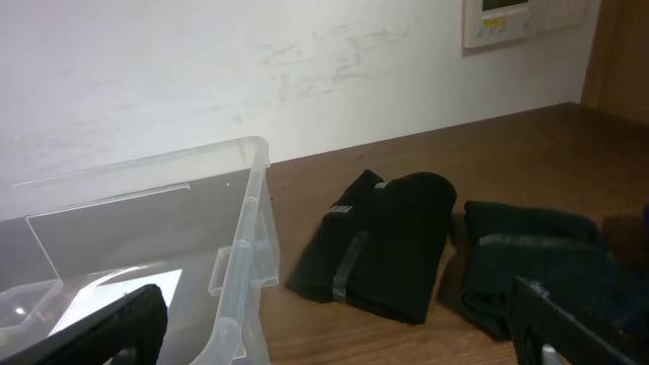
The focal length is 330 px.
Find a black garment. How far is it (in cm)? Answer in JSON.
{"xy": [398, 218], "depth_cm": 33.7}
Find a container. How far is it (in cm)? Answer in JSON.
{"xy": [158, 219], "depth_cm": 38.5}
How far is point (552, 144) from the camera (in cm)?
51.8
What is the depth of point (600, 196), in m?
0.389
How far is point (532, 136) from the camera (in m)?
0.553
